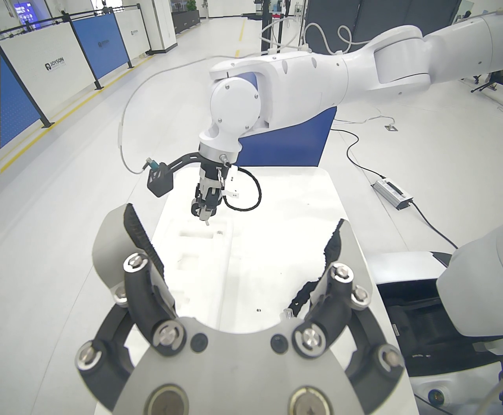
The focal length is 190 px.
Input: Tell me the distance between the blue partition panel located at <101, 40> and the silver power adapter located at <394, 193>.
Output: About 5.259 m.
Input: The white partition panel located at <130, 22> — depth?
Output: About 3.968 m.
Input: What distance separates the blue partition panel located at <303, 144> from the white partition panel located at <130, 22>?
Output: About 5.939 m.
